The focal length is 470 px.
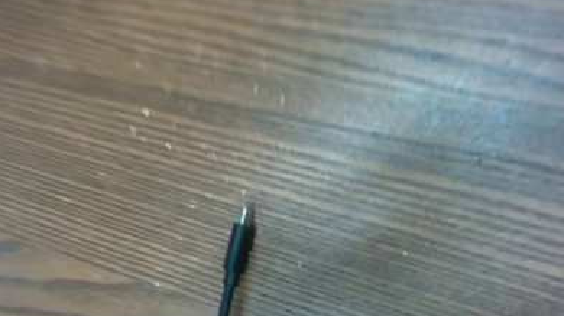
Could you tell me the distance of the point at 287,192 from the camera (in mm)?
200

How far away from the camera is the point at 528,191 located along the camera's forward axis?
17.8 cm

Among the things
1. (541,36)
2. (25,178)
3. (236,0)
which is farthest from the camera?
(25,178)

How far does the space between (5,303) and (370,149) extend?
0.205 m

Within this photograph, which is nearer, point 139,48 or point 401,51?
point 401,51

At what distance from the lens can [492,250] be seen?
180 mm

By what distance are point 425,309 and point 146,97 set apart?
0.499ft

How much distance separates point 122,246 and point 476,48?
0.571ft

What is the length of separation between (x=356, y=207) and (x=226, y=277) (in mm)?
62

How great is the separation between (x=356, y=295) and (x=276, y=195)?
2.08 inches

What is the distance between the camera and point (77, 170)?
0.225 m

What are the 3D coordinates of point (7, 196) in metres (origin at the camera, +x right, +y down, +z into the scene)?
(-0.144, 0.020, 0.235)

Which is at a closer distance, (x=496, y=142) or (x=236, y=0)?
(x=496, y=142)

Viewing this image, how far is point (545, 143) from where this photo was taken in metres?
0.177

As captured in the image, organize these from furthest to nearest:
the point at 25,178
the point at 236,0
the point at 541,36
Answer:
the point at 25,178
the point at 236,0
the point at 541,36

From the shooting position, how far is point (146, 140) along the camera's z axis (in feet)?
0.711

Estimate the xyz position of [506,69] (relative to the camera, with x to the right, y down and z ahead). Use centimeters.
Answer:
(8.2, -3.2, 18.2)

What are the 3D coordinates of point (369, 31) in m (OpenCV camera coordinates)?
(0.034, -0.050, 0.194)

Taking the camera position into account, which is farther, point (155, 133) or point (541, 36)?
point (155, 133)

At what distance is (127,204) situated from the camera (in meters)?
0.218

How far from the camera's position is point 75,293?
0.224m

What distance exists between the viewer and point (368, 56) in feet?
0.636

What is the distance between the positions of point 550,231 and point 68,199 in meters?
0.210
